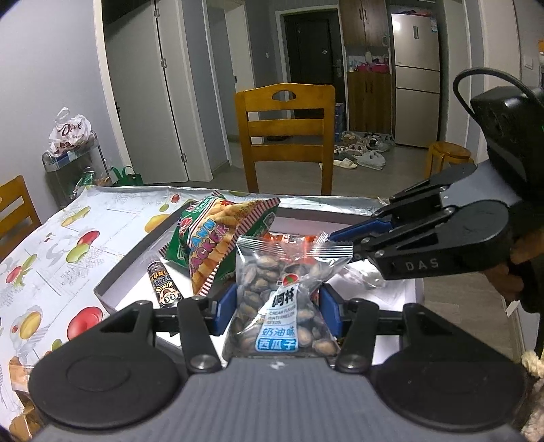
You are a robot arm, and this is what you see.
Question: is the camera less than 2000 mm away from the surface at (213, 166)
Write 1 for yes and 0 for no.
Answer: 0

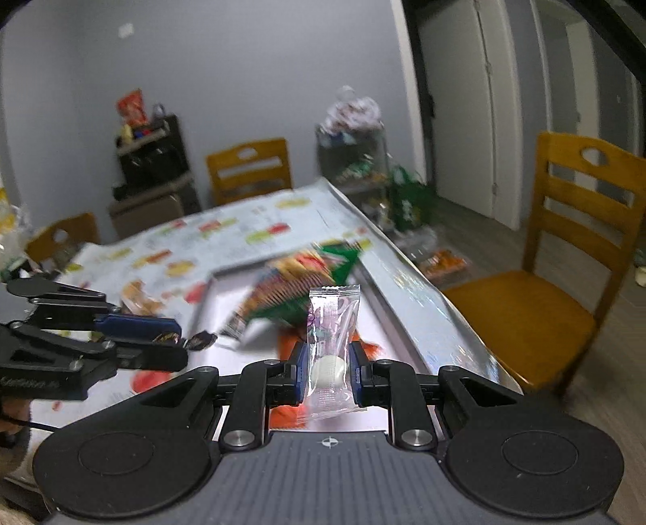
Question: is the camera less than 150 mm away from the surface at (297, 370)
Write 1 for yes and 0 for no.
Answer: 1

